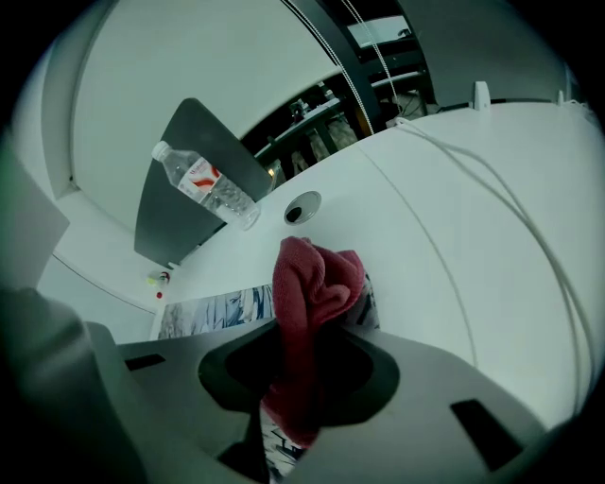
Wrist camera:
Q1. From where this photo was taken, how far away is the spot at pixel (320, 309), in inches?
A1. 3.7 inches

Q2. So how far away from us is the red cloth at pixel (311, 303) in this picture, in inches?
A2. 3.7 inches

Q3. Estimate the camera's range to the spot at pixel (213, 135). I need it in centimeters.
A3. 19.0 centimeters

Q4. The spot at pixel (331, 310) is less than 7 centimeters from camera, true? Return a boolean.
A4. False

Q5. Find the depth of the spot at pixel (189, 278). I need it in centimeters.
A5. 38.9 centimeters

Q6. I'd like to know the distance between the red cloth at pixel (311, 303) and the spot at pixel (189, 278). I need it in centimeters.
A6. 48.1 centimeters

